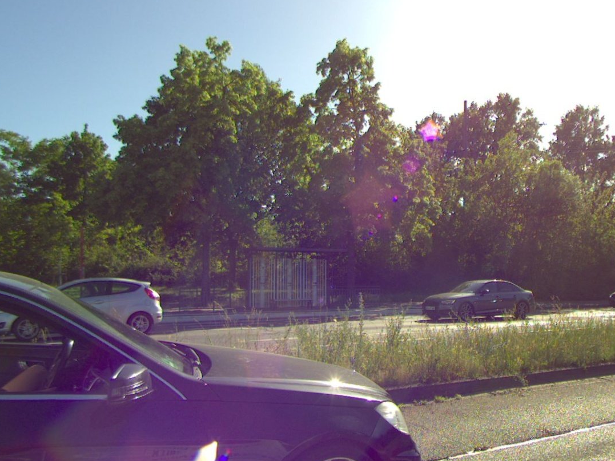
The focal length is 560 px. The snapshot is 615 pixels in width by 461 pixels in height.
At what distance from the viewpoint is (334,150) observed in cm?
2744

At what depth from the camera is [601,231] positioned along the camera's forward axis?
35.8 meters

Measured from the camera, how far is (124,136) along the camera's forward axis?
84.1 ft

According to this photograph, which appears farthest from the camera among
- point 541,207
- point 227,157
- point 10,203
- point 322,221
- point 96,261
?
point 10,203

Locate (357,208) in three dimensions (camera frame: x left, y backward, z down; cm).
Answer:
(-249, -2740, -101)

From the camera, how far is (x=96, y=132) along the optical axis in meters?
49.6

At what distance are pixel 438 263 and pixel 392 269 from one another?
3.10 m

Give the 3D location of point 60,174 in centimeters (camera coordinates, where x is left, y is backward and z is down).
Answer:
(2004, -4764, -433)

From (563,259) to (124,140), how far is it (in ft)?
84.7

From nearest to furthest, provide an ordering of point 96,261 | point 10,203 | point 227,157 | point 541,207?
1. point 227,157
2. point 541,207
3. point 96,261
4. point 10,203

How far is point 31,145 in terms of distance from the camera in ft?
167

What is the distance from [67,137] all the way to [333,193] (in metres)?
33.5

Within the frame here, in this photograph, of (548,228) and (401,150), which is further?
(548,228)

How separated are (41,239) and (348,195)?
30118 mm

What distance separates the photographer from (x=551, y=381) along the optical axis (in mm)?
6994

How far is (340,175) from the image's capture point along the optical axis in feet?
87.4

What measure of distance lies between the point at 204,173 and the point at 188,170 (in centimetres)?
175

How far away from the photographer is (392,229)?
28514 millimetres

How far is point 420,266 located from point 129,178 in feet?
74.4

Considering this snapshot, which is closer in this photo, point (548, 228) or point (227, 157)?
point (227, 157)

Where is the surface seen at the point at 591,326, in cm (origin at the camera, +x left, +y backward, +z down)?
(-457, -867, 146)

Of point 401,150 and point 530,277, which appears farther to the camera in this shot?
point 530,277

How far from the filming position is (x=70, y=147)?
47706mm
